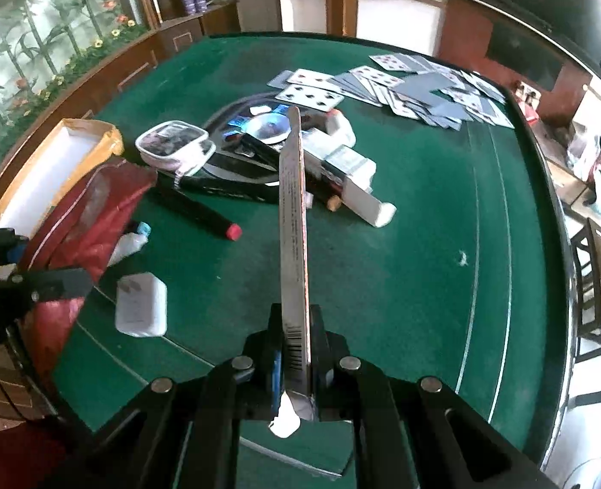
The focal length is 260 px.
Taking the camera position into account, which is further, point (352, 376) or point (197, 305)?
point (197, 305)

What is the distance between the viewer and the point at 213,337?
0.629ft

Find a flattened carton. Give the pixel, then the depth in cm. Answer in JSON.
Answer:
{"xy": [294, 227], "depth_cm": 10.3}

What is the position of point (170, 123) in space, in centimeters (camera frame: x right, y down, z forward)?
(-17.1, -15.8, 29.0)

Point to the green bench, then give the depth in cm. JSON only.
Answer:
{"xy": [418, 252], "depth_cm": 22.0}

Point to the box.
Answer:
[58, 162]

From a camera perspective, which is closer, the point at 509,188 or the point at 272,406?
the point at 272,406

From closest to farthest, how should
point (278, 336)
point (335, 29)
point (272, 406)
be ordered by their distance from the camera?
point (272, 406) → point (278, 336) → point (335, 29)

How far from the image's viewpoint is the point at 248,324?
0.197 m

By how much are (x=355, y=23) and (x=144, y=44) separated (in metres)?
1.148

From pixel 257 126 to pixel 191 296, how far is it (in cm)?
22.5

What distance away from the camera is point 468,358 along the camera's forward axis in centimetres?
17.1

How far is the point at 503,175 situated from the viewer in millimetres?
266

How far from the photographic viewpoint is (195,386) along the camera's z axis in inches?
2.89

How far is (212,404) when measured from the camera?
60mm

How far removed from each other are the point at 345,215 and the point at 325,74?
29.7 centimetres

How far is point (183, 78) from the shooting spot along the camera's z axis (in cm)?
41.9

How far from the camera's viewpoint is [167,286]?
0.699 ft

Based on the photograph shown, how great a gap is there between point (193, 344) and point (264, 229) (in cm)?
11.8

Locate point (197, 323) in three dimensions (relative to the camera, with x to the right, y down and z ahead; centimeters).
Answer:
(-8.4, 6.5, 19.7)
